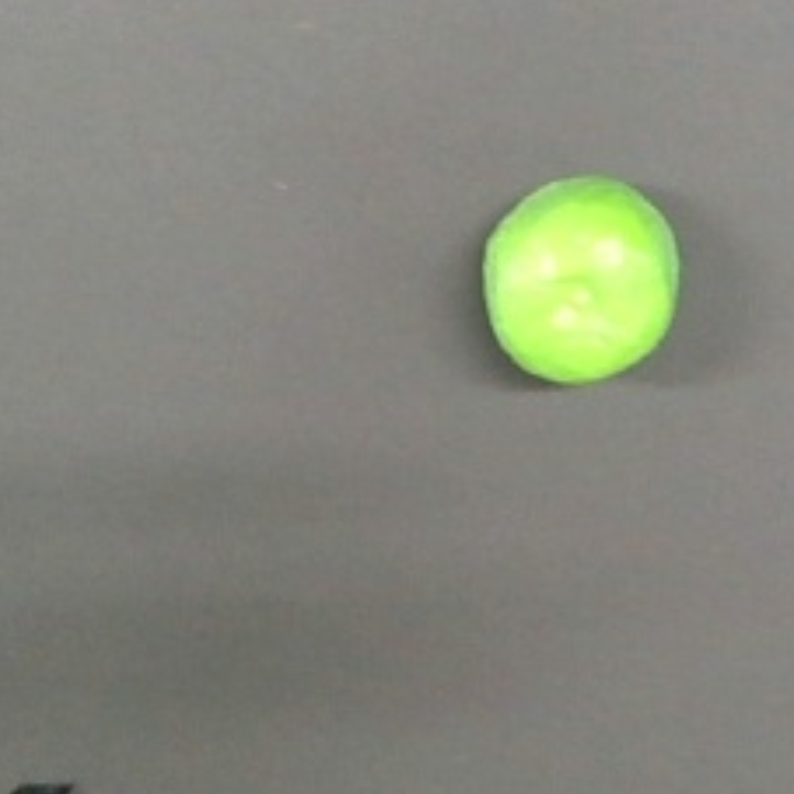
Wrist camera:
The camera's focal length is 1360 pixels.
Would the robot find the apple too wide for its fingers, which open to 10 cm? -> No.
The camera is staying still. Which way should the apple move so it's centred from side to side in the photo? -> Left.
